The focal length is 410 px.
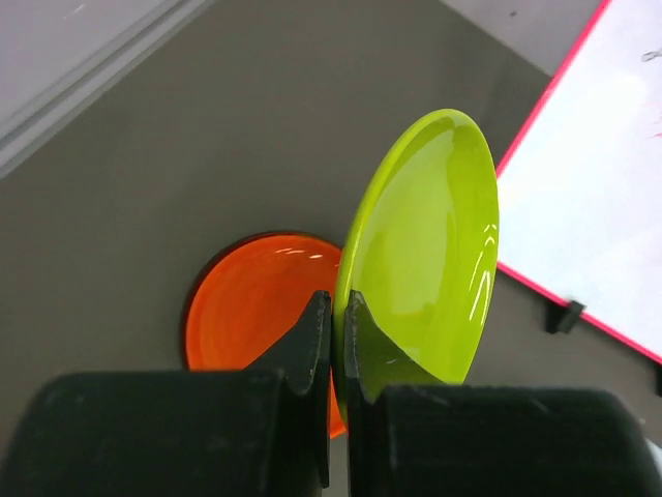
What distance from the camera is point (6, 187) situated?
295 mm

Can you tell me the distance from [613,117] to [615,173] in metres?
0.048

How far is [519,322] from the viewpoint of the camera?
384 millimetres

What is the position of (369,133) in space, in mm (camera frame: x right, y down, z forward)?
(34, -119, 415)

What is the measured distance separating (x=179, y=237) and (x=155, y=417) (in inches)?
12.05

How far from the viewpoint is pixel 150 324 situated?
288 millimetres

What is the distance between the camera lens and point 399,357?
0.087 m

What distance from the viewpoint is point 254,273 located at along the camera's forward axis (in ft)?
1.014

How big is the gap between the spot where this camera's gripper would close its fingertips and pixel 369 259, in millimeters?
27

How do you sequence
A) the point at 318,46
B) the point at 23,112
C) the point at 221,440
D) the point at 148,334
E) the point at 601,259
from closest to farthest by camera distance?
the point at 221,440 < the point at 148,334 < the point at 23,112 < the point at 601,259 < the point at 318,46

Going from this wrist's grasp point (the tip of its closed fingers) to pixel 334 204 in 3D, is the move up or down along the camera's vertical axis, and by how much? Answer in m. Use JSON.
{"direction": "up", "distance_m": 0.060}

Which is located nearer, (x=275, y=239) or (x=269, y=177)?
(x=275, y=239)

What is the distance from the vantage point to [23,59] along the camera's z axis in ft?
1.124

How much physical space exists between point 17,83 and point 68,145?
0.289ft

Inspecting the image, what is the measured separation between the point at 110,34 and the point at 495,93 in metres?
0.432

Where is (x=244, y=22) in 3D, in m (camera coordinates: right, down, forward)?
(-0.097, -0.240, 0.423)

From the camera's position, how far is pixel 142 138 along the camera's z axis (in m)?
0.340

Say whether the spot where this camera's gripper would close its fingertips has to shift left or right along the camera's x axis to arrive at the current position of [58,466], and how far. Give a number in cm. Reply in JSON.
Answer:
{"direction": "left", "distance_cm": 2.2}

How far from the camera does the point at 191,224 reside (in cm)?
32.4

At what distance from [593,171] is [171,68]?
0.393 metres

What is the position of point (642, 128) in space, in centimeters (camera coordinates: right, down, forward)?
(26.4, -10.4, 34.4)

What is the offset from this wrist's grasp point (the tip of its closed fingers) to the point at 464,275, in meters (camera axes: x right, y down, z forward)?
(0.070, -0.004, 0.074)

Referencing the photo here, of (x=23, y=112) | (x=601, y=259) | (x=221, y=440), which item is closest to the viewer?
(x=221, y=440)

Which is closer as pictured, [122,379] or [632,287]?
[122,379]

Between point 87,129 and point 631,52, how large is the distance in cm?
45.5

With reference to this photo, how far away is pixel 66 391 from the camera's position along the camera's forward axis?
0.034m

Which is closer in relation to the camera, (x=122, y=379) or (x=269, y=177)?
(x=122, y=379)
